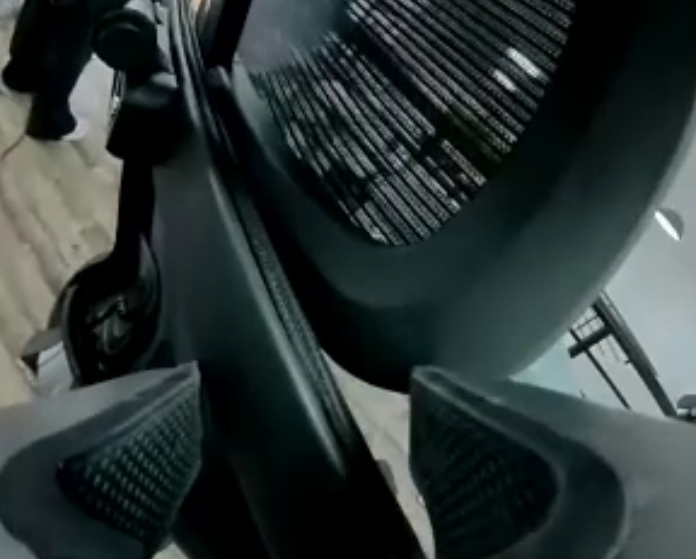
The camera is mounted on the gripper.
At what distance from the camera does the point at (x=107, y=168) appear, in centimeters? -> 134.1
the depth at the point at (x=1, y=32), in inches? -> 41.9
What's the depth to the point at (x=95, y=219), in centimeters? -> 120.1
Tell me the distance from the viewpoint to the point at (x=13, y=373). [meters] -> 0.782
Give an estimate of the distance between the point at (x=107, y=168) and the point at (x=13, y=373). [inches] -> 38.0
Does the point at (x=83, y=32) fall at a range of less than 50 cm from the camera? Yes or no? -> No
